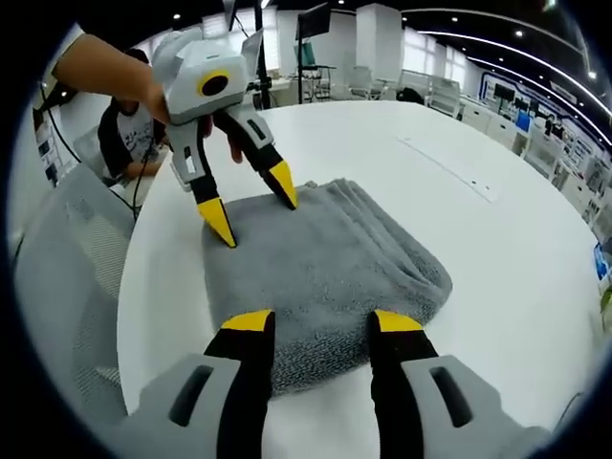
the towel at (325,267) z distance from camera: 15.2 cm.
range offset the point at (481,142) behind the point at (233,170): 17.5 cm.
the point at (261,185) distance from lens: 29.0 cm.
direct distance the point at (481,142)–the towel at (325,267): 76.2 cm.
